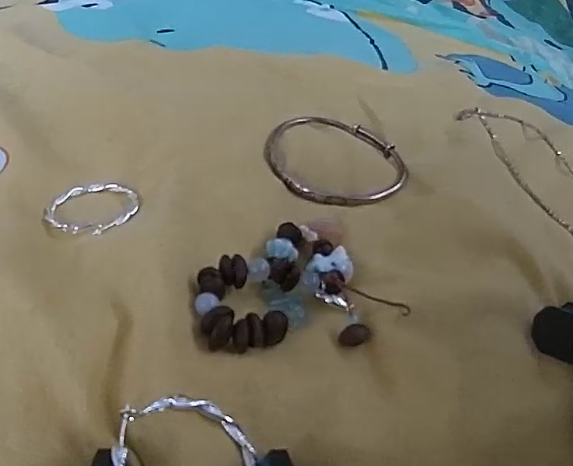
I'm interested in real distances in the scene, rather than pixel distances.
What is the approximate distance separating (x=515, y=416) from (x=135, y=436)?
11.8 centimetres

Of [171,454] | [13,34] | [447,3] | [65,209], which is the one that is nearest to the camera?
[171,454]

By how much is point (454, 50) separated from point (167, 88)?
1.099ft

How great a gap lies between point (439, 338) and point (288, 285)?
55 millimetres

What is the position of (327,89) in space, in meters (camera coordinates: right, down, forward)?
(0.028, -0.091, 0.293)

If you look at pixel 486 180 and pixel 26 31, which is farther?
pixel 26 31

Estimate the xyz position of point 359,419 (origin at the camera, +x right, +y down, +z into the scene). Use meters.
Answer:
(0.022, 0.050, 0.124)

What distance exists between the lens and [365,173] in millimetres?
231

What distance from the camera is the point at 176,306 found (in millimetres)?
142

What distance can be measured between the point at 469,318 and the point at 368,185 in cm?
8.2

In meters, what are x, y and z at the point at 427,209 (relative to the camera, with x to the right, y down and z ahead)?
(0.066, -0.013, 0.217)

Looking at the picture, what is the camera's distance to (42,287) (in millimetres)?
136

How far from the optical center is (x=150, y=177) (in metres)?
0.20

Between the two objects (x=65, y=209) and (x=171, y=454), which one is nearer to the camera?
(x=171, y=454)

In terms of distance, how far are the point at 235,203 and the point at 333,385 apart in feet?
0.29

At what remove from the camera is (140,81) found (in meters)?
0.27

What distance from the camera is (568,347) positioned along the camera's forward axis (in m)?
0.15

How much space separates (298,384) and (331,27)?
1.276 ft

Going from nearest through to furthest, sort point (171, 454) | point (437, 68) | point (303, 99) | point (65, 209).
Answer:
point (171, 454)
point (65, 209)
point (303, 99)
point (437, 68)

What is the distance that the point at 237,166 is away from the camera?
0.21 metres

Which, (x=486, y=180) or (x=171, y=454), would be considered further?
(x=486, y=180)

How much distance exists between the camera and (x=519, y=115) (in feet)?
1.14

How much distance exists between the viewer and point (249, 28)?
0.38 m
